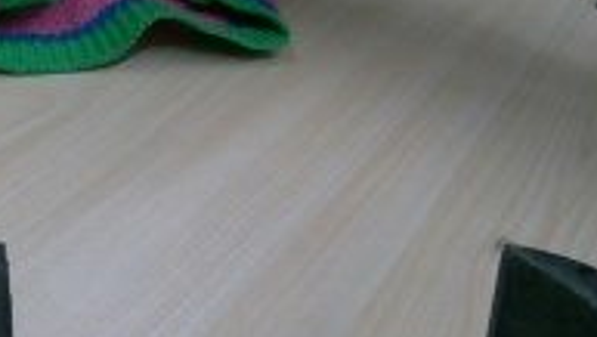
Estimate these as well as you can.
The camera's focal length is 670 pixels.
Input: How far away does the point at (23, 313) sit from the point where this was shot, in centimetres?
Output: Approximately 16.3 centimetres
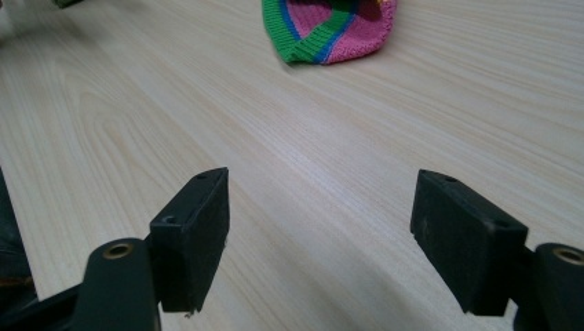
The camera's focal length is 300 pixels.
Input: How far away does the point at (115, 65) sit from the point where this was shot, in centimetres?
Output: Approximately 26.5 centimetres
